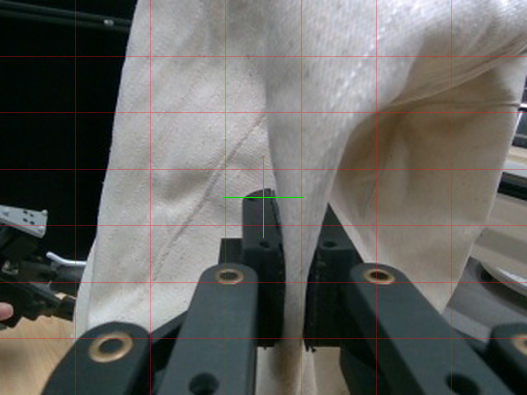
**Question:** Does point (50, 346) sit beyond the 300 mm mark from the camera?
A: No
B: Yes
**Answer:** B

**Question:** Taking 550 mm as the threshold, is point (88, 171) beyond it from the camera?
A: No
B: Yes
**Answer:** B

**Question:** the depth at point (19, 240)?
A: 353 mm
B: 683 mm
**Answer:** A

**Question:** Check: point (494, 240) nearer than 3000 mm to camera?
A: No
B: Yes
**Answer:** B

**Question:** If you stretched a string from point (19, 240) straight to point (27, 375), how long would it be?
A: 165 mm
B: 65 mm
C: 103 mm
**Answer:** A

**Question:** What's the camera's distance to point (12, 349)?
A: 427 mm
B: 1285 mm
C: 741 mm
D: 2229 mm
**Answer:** A

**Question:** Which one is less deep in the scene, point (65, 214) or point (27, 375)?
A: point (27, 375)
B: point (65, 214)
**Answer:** A

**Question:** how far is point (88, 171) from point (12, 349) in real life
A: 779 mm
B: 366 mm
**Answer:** A

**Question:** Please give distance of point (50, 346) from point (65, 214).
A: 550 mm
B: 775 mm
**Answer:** B

